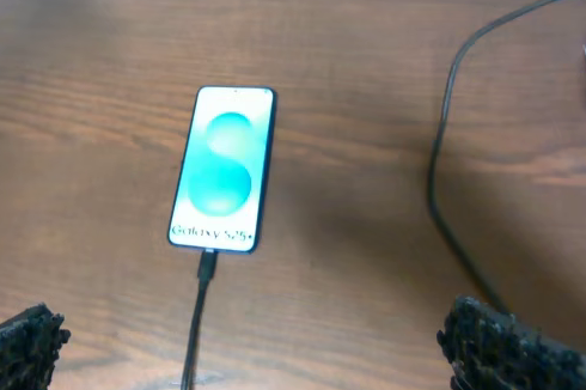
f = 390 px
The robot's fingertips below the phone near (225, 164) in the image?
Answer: yes
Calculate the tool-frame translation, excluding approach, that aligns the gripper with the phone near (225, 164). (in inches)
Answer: left by 0.6 inches / down by 1.6 inches
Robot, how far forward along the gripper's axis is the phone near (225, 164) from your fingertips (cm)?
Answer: about 24.8 centimeters
